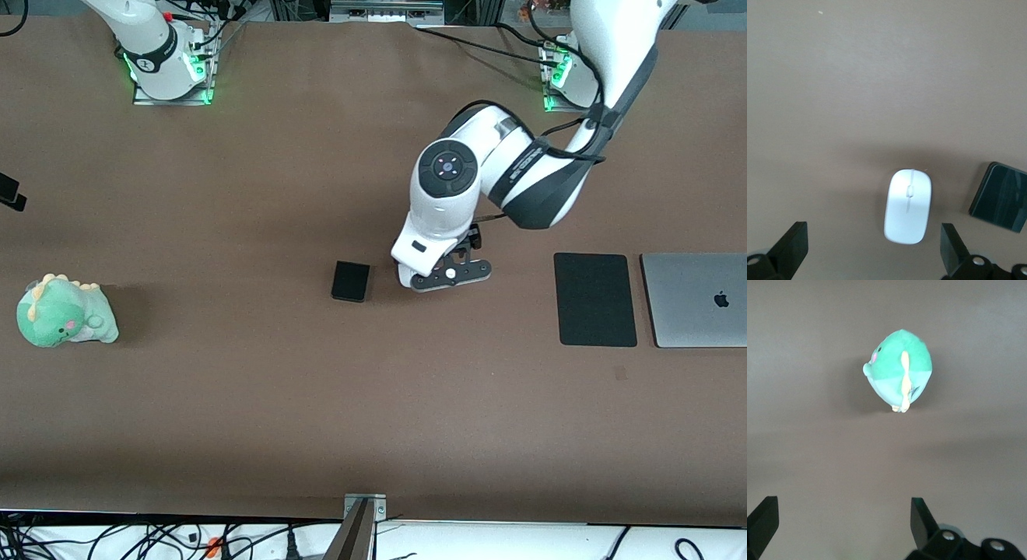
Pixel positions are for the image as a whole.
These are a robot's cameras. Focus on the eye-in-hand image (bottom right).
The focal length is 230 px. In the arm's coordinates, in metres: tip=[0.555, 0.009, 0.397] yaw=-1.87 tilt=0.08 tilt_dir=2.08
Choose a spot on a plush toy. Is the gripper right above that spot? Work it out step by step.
Plush toy: at (900, 370)
Spot straight below the gripper: (864, 417)
Error right in the picture ≈ 0.062 m
Error up in the picture ≈ 0.103 m
Picture right, in the arm's axes = (cos(yaw), sin(yaw)) = (cos(-1.87), sin(-1.87)) = (-0.295, -0.956)
Picture up, in the arm's axes = (-sin(yaw), cos(yaw)) = (0.956, -0.295)
Move = error right × picture right + error up × picture up = 0.062 × (-0.295, -0.956) + 0.103 × (0.956, -0.295) = (0.080, -0.090) m
Goal = tip + move = (0.555, 0.009) + (0.080, -0.090) = (0.635, -0.081) m
Distance to move = √(0.080² + (-0.090)²) = 0.120 m
Lined up (within 0.02 m)? 0.120 ≥ 0.02, so no
